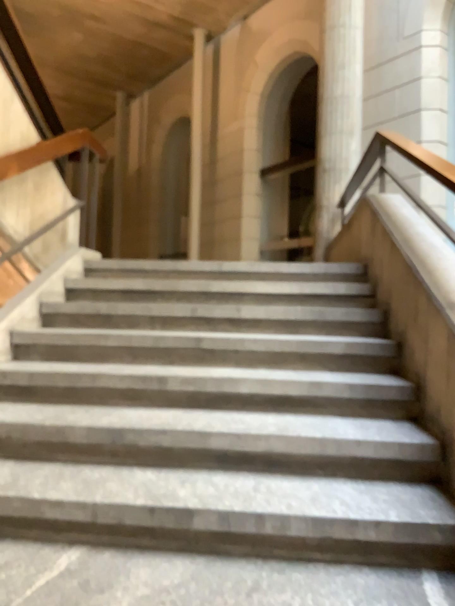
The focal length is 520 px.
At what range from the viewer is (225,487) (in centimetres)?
171

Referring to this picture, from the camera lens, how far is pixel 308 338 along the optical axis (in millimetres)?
2570

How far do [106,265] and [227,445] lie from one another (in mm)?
2225

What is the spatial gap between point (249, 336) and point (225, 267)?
114 cm

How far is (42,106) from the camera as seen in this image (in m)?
3.49

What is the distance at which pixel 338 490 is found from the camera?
5.65ft

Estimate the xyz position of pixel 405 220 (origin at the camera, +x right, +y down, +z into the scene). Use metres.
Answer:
(0.98, -0.42, 2.84)

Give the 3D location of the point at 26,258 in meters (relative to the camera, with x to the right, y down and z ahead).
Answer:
(-1.29, -0.25, 3.31)

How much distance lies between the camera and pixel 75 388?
2305 millimetres

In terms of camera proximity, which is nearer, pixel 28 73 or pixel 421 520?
pixel 421 520

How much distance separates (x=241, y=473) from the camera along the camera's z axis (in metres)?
1.82

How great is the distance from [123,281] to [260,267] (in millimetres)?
952

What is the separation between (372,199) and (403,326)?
1.48m

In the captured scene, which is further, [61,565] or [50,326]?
[50,326]

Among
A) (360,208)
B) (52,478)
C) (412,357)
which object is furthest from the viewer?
(360,208)

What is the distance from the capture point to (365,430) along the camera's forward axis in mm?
1961

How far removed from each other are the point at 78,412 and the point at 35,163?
1592mm

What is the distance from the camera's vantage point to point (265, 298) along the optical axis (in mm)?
3100

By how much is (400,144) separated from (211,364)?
59.5 inches

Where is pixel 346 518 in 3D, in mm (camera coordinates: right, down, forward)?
(357, 664, 1538)

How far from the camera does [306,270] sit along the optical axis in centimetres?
354

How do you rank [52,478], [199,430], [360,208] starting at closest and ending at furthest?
[52,478]
[199,430]
[360,208]

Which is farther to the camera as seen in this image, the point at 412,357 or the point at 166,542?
the point at 412,357
